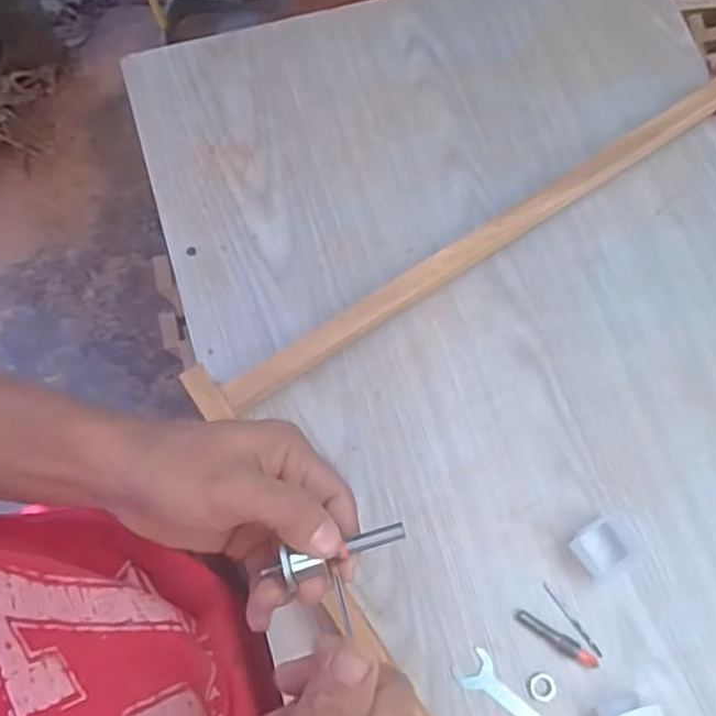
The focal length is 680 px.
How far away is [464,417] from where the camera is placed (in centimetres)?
50.1

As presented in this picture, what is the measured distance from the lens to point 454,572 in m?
0.469

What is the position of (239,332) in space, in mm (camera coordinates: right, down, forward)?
(-89, -19, 514)

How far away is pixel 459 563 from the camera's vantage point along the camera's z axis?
0.471m

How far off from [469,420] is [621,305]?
0.154 m

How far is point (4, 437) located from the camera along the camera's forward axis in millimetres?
333

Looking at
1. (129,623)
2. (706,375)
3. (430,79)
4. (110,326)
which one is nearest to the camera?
(129,623)

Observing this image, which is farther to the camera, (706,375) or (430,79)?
(430,79)

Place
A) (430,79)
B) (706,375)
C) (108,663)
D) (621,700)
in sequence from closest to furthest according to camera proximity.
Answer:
1. (108,663)
2. (621,700)
3. (706,375)
4. (430,79)

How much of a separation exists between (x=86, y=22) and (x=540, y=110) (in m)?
1.449

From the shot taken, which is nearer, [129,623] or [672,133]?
[129,623]

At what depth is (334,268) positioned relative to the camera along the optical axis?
53.5cm

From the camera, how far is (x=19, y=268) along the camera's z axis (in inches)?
56.60

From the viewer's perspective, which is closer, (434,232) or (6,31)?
(434,232)

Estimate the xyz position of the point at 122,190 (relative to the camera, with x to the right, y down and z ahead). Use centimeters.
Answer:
(-49.7, -35.2, 146.4)

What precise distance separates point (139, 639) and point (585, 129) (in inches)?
20.14

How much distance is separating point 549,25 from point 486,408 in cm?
32.5

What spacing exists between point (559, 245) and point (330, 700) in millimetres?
391

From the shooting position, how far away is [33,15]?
1.402 metres

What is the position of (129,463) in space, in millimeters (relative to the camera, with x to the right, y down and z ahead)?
(-106, 49, 315)

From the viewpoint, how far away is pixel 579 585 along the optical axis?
1.525 feet

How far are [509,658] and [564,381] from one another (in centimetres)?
20.3

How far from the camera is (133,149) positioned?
1.502m
